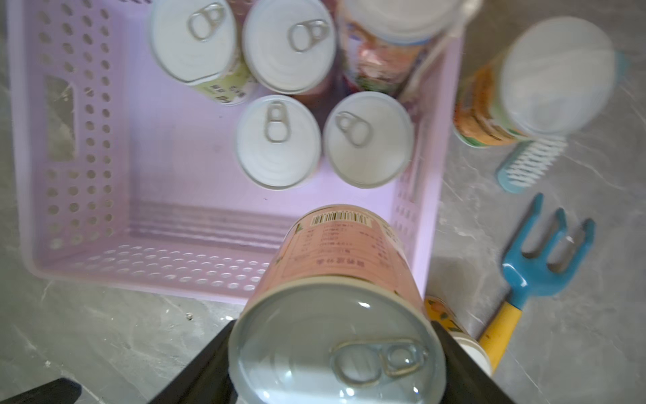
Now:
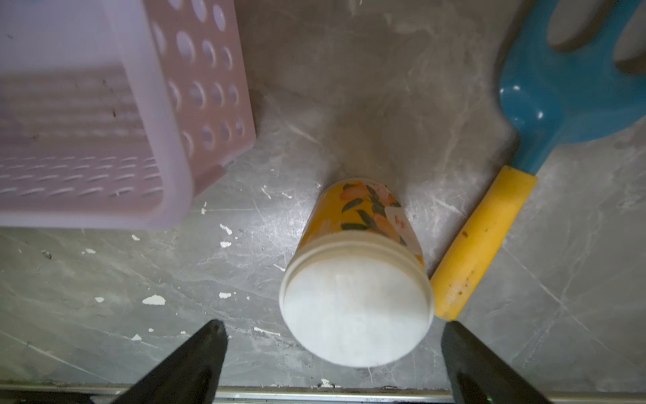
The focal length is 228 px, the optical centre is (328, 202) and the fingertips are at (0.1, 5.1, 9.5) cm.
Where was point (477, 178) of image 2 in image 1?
[492, 305]
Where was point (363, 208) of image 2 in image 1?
[451, 319]
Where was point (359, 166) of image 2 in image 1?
[432, 289]
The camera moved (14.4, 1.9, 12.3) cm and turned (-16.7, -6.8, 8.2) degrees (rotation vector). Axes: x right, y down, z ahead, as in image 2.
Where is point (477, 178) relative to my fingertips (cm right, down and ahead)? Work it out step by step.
In image 1: (492, 305)
Lens distortion: small
With the camera's turn undone = (492, 305) rotated by (16.7, 6.8, -8.2) degrees = (532, 213)
Parallax in x = 532 - 477 = 55 px
Pixels from centre = 532 - 328 = 204 px
Depth = (focal length * move right - pixels from centre * move ahead) / parallax = (228 * 14.4 - 204 * 12.3) / 55 = (3283.2 - 2509.2) / 55 = 774 / 55 = 14.1 cm
Right of the camera = (x - centre x) * depth / focal length = (477 - 328) * 14.1 / 228 = 9.2 cm
Down from the camera = (y - centre y) * depth / focal length = (178 - 202) * 14.1 / 228 = -1.5 cm
Offset = (right, down, depth) - fingertips = (9.2, -1.5, 14.1) - (0.1, 5.1, 9.5) = (9.1, -6.6, 4.6) cm
Between the fingers? no
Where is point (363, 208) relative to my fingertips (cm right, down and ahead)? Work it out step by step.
In image 1: (451, 319)
Lens distortion: small
With the camera's turn undone = (451, 319) rotated by (16.7, 6.8, -8.2) degrees = (486, 230)
Parallax in x = 486 - 363 = 123 px
Pixels from centre = 486 - 328 = 158 px
Depth = (focal length * move right - pixels from centre * move ahead) / parallax = (228 * 14.4 - 158 * 12.3) / 123 = (3283.2 - 1943.4) / 123 = 1339.8 / 123 = 10.9 cm
Right of the camera = (x - centre x) * depth / focal length = (363 - 328) * 10.9 / 228 = 1.7 cm
Down from the camera = (y - centre y) * depth / focal length = (208 - 202) * 10.9 / 228 = 0.3 cm
Offset = (right, down, depth) - fingertips = (1.7, 0.3, 10.9) - (0.1, 5.1, 9.5) = (1.6, -4.8, 1.4) cm
Between the fingers? no
